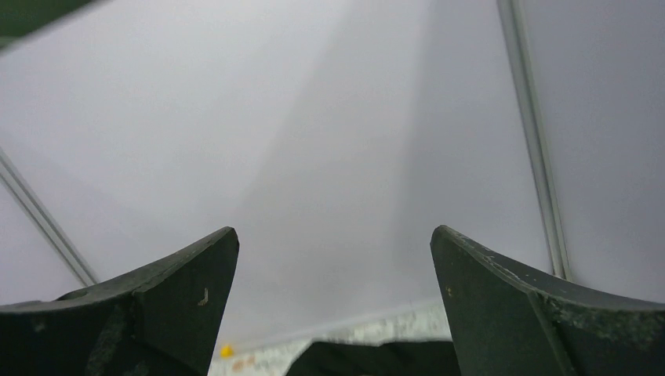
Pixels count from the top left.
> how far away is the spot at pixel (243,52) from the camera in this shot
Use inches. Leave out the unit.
27.4
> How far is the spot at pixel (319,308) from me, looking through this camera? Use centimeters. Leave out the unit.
92.6
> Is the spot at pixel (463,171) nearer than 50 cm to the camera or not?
no
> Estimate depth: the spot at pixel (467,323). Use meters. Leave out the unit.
0.110
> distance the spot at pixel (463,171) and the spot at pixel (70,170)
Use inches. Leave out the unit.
37.3
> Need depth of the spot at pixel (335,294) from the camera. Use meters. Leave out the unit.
0.903
